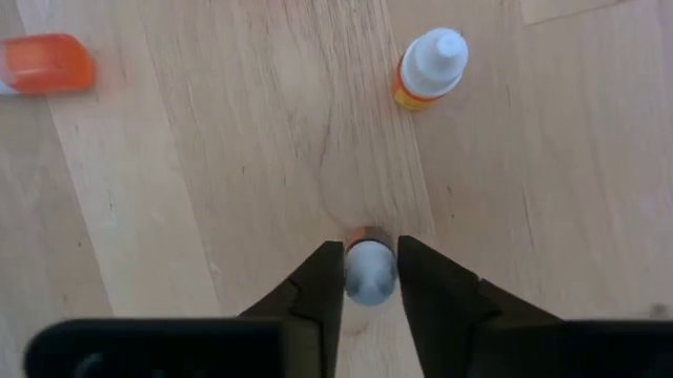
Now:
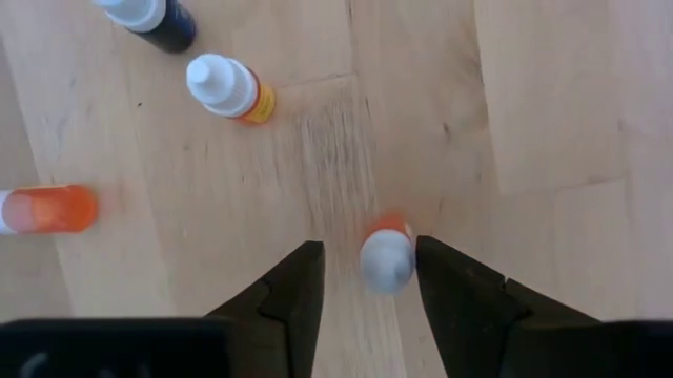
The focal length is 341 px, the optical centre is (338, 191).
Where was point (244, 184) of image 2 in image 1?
[249, 33]
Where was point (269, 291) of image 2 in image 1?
on the gripper
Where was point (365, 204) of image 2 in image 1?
[376, 44]
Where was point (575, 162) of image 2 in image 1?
out of view
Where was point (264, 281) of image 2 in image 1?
on the gripper
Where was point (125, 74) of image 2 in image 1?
out of view
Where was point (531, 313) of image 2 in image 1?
on the gripper
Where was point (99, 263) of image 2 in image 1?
[100, 131]
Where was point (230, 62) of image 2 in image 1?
out of view
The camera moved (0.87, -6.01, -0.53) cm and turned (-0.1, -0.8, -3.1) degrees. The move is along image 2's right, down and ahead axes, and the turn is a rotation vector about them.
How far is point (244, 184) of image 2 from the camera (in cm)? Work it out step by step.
In image 1: (249, 33)
Lens distortion: small
Without the rotation = (249, 33) rotated by (0.1, 0.8, 3.1) degrees = (263, 28)
Disparity in y = 28 - 184 = -156 px
Pixels from centre = 28 - 191 = -163 px
Depth = (focal length × move down - pixels from centre × move ahead) / disparity = (341 × (-6.01) - (-163) × (-0.53)) / (-156) = (-2049.41 - 86.39) / (-156) = -2135.8 / (-156) = 13.7 cm
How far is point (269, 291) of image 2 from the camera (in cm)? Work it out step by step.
In image 1: it moves with the camera, so can't triangulate
Depth ≈ 6.8 cm
